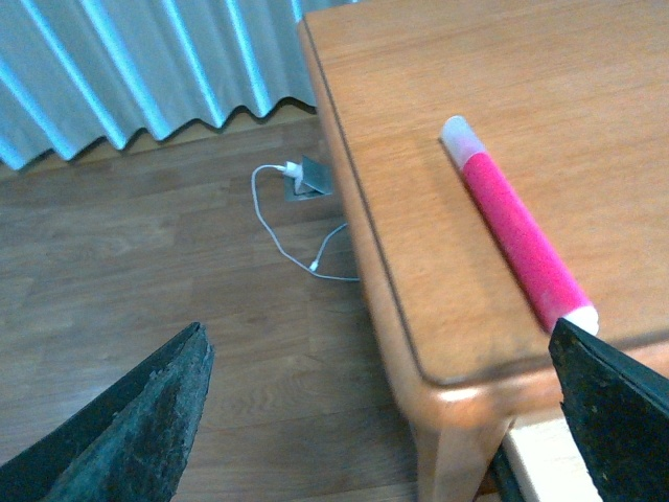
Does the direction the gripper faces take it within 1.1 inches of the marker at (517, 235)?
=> No
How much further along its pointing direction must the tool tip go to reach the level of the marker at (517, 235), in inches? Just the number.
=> 2.8
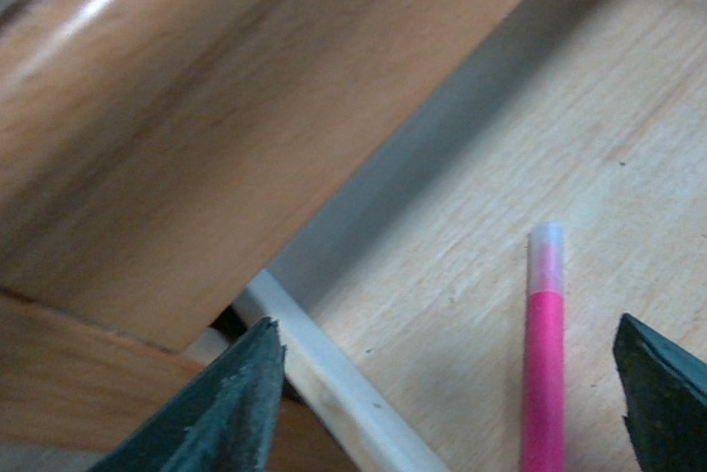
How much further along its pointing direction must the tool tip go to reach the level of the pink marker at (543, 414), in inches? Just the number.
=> 2.4
